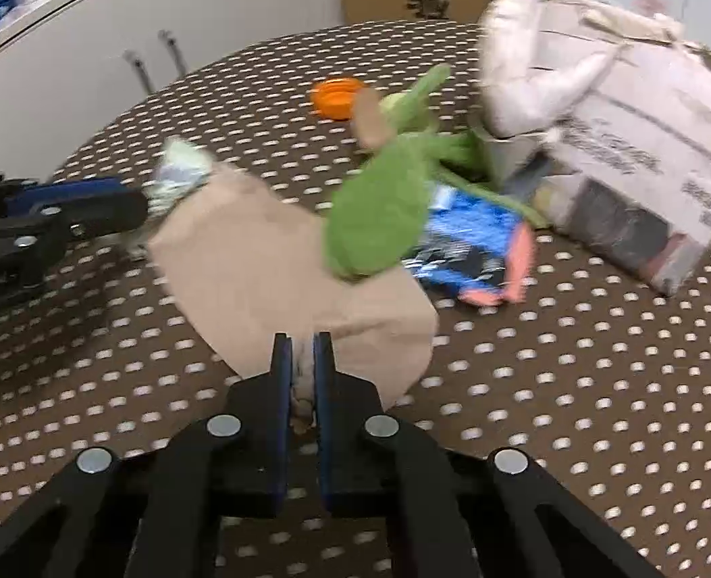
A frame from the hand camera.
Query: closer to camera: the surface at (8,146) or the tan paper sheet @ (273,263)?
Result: The tan paper sheet @ (273,263).
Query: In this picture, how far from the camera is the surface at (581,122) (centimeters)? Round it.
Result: Approximately 15 centimeters.
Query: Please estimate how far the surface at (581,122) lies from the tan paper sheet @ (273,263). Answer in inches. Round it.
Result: Approximately 6 inches.
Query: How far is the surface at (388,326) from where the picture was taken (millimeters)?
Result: Approximately 146 millimeters.
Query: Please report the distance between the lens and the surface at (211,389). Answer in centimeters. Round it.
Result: Approximately 15 centimeters.
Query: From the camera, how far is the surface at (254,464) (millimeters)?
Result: Approximately 70 millimeters.
